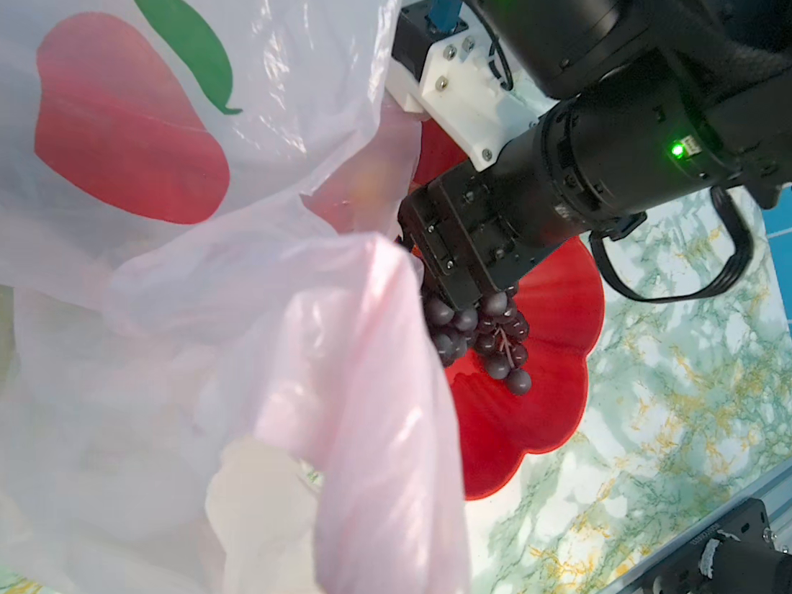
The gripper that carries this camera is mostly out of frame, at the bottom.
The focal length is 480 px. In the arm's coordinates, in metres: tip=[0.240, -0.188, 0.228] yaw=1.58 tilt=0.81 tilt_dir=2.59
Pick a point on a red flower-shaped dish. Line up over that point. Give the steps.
Red flower-shaped dish: at (511, 425)
Spot straight below the gripper: (378, 576)
Error right in the image ≈ 0.211 m
Error up in the image ≈ 0.016 m
Image right, in the arm's axes = (cos(yaw), sin(yaw)) = (cos(1.58), sin(1.58)) = (-0.009, 1.000)
Image up, in the arm's axes = (-sin(yaw), cos(yaw)) = (-1.000, -0.009)
Move = error right × image right + error up × image up = 0.211 × (-0.009, 1.000) + 0.016 × (-1.000, -0.009) = (-0.018, 0.211) m
New position = tip + move = (0.240, -0.188) + (-0.018, 0.211) = (0.222, 0.023) m
Length of the move = √((-0.018)² + 0.211²) = 0.212 m
Lined up before moving (within 0.02 m)? 0.212 ≥ 0.02, so no
